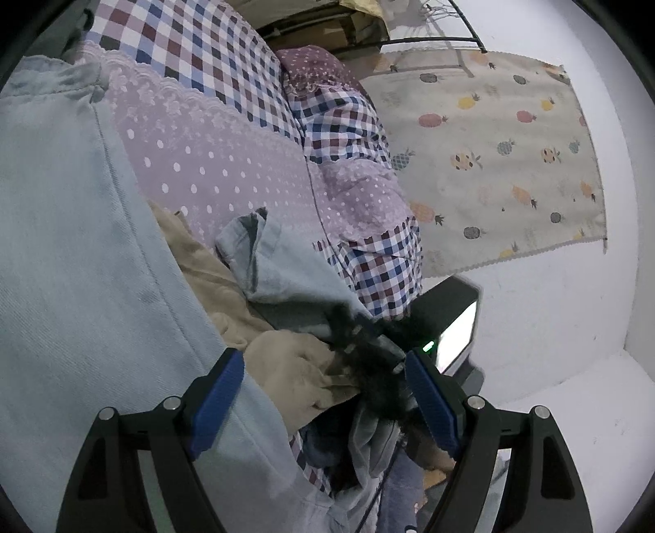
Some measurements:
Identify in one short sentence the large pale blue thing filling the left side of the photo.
It is a light blue, denim-like garment.
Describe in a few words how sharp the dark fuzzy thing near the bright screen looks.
Blurry, as if moving
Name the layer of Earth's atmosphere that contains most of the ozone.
The stratosphere
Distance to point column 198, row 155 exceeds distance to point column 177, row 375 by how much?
11.4 cm farther.
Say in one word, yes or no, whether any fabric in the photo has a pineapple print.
Yes
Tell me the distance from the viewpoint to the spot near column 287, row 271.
The depth is 23.8 cm.
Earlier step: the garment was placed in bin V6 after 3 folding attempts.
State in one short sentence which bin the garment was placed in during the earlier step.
The garment was placed in bin V6.
